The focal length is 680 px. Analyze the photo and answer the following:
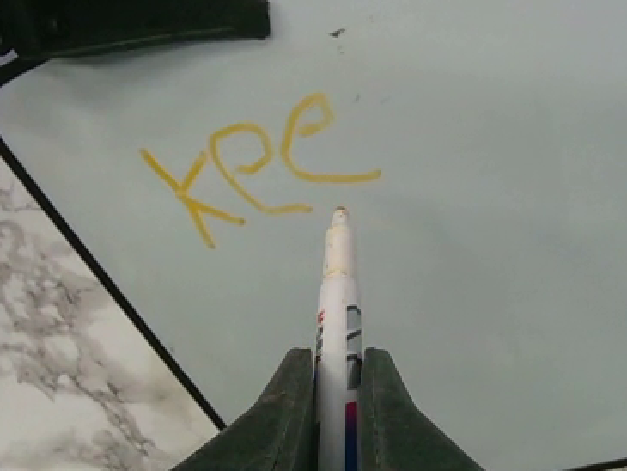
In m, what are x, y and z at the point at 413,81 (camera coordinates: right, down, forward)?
(0.038, -0.058, 0.255)

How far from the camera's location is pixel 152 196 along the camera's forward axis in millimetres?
304

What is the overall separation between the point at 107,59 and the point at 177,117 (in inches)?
1.30

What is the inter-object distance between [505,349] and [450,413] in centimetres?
4.9

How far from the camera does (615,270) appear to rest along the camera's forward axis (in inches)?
11.33

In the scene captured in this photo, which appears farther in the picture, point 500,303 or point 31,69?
point 500,303

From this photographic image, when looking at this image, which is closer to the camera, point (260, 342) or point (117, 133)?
point (117, 133)

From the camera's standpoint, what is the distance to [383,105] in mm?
262

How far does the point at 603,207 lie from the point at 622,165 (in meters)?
0.020

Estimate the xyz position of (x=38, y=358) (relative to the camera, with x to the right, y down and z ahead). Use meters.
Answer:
(-0.229, 0.104, 0.580)

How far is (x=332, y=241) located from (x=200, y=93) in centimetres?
12.1

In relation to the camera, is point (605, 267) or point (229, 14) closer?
point (229, 14)

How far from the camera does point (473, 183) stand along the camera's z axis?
0.277 metres

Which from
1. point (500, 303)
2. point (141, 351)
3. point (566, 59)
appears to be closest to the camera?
point (566, 59)

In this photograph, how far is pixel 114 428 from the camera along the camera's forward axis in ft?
1.708

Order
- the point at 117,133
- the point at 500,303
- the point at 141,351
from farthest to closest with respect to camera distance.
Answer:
the point at 141,351
the point at 500,303
the point at 117,133

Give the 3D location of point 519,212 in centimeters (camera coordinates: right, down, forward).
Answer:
(8.7, -1.0, 28.0)

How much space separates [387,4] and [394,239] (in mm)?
103

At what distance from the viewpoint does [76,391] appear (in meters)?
0.549

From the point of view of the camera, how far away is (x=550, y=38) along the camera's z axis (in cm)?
23.7

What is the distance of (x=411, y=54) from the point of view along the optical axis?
248 millimetres

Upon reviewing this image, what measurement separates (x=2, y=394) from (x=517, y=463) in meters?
0.443

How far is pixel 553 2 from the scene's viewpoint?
23.0 cm
